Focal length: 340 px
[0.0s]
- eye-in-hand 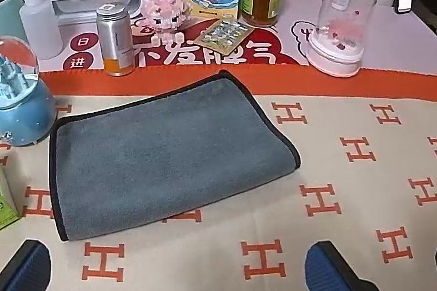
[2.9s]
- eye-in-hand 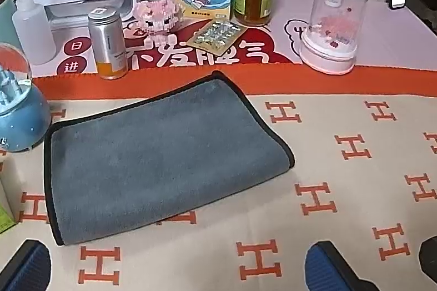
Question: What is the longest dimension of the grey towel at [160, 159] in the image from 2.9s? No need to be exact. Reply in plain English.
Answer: Approximately 29 centimetres.

